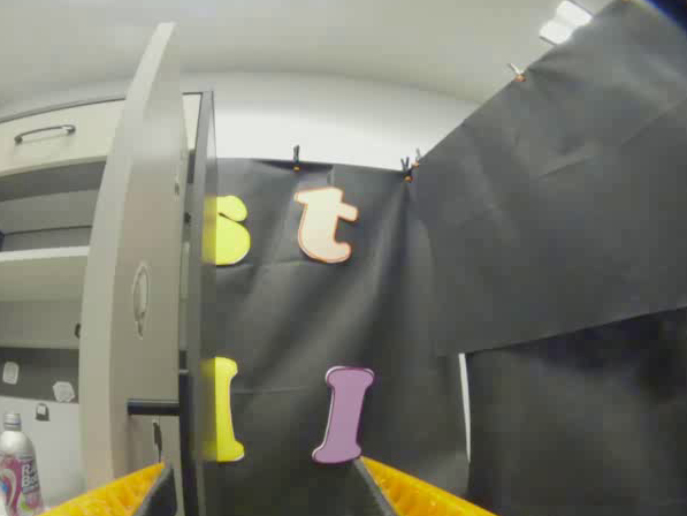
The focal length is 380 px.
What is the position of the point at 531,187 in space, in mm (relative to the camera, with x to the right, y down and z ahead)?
(422, -191, 726)

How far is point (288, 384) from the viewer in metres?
0.87

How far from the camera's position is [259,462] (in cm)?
76.6

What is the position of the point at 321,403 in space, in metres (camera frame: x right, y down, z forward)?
(-0.044, 0.416, 0.872)

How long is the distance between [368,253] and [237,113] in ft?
3.88

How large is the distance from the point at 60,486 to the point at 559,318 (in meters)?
1.04

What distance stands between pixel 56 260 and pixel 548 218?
0.86 meters

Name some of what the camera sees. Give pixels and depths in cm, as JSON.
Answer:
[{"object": "bottle", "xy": [17, 471], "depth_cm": 25.6}]

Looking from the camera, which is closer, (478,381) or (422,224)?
(478,381)

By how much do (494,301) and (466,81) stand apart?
2.15 meters

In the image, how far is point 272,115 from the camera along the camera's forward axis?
1.74 m

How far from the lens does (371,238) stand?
110.3 cm

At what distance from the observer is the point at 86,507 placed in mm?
69

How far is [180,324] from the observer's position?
389 millimetres

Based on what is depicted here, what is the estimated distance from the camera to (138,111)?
0.20m

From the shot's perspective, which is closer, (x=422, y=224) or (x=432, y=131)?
(x=422, y=224)

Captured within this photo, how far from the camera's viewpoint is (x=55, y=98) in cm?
154.7

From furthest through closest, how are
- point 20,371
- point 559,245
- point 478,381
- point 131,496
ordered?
point 478,381 → point 559,245 → point 20,371 → point 131,496
